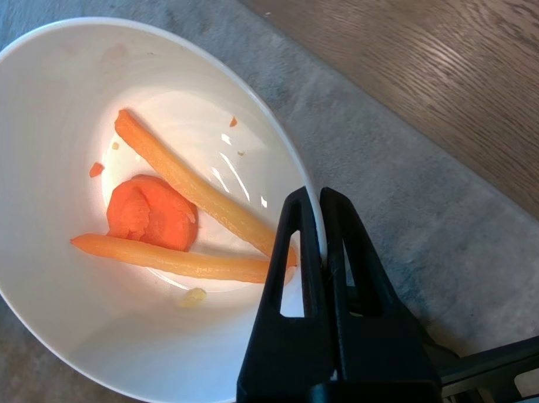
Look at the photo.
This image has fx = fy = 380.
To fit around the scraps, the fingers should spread 2.6 cm.
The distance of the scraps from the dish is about 4.4 cm.
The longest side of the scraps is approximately 3.7 cm.
